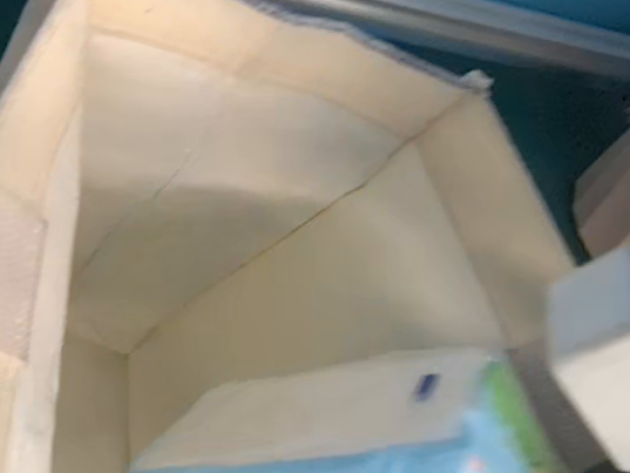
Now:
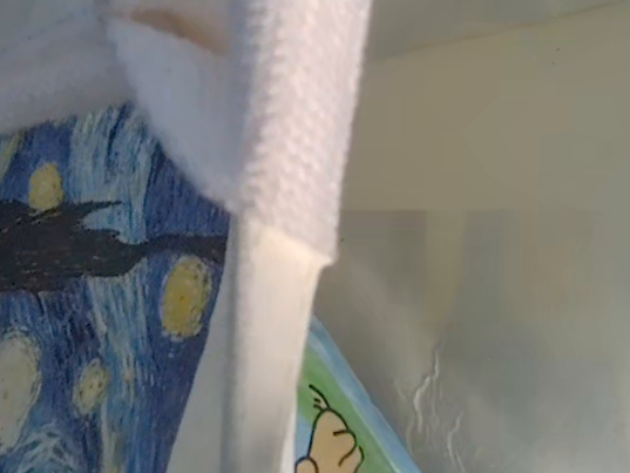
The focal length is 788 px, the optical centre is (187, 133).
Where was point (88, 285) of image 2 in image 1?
out of view
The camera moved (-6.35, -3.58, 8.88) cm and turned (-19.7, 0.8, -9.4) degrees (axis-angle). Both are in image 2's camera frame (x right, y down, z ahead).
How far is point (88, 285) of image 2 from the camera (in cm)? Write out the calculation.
In image 1: out of view, so can't triangulate
Depth ≈ 17.3 cm
